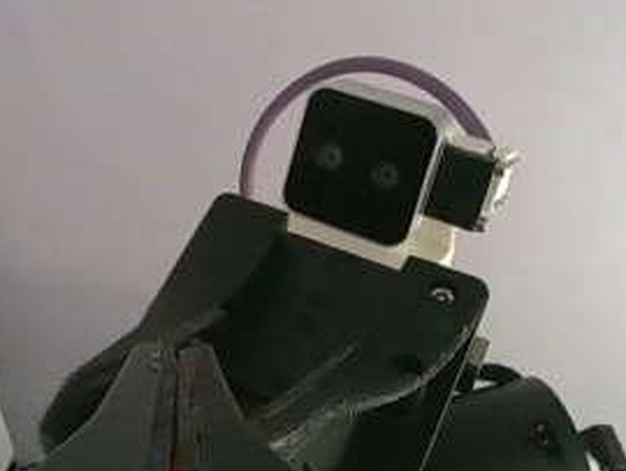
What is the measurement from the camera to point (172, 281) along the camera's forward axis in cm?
23.0

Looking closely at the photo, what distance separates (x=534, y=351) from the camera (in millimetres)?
788

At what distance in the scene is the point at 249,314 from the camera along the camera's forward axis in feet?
0.797

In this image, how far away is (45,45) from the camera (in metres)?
0.746

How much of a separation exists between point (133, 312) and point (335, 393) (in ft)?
1.993

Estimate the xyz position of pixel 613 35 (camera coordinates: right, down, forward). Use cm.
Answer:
(23.1, -15.5, 74.9)

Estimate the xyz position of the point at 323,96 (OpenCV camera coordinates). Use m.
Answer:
(0.002, -0.042, 0.279)

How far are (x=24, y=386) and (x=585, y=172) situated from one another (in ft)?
1.676

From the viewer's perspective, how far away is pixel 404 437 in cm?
22.9

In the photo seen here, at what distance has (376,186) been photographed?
27.9cm

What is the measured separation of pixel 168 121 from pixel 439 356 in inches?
22.31

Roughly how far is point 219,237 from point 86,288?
558 mm

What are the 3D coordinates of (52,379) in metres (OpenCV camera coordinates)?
(-0.234, 0.129, 0.791)

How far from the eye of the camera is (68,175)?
0.761 m

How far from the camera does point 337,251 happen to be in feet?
0.863

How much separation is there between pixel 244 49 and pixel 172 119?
0.083 m

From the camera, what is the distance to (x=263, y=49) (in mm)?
749
